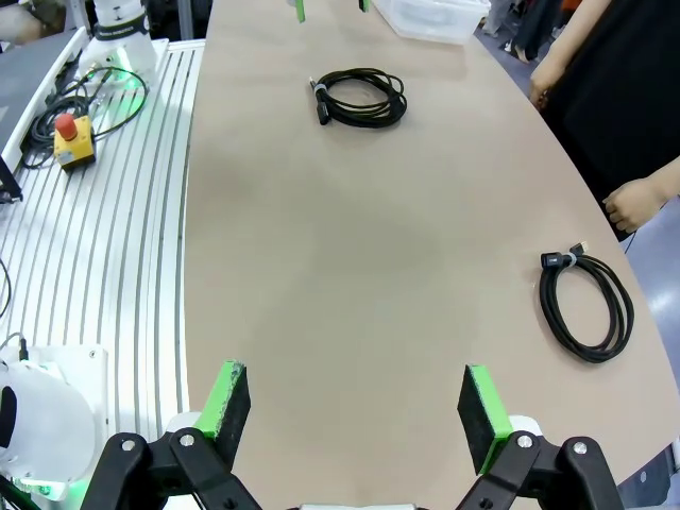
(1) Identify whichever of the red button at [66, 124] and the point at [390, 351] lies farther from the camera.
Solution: The red button at [66, 124]
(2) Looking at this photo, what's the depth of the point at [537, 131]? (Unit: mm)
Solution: 589 mm
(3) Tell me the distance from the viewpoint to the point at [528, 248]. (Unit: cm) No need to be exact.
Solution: 45 cm
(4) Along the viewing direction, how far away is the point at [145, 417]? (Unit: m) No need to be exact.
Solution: 0.42 m
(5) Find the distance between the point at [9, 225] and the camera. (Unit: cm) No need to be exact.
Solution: 52 cm
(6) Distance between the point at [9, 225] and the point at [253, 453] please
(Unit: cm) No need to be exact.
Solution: 63 cm
